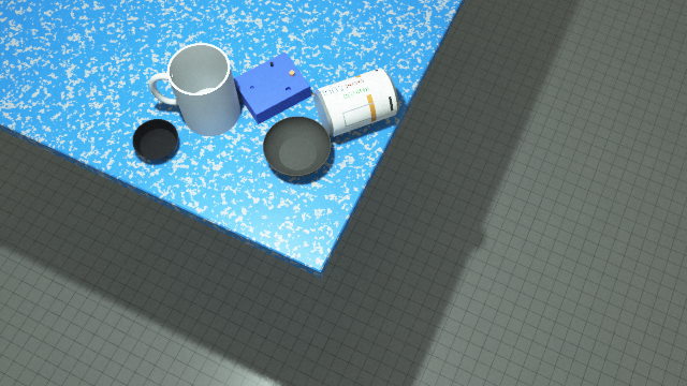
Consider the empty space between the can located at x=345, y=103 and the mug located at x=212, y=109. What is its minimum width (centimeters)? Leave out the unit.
11.5

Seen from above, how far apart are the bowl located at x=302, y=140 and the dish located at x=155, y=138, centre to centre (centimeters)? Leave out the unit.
21.1

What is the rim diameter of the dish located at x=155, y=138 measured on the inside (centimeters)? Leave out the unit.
6.5

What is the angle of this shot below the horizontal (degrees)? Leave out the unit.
65

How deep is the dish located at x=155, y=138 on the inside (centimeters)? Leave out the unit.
1.8

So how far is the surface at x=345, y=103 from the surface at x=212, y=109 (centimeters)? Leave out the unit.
19.0

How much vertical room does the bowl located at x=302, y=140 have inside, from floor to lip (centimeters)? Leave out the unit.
2.5

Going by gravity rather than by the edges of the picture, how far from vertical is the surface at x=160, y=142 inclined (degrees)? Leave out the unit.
90

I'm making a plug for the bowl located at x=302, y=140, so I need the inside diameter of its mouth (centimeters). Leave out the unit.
9.8

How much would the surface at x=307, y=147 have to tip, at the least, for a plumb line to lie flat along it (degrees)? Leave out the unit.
89

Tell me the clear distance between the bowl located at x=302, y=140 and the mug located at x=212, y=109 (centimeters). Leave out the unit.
6.0

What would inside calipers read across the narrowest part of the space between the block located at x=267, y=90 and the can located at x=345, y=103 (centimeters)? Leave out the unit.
2.2

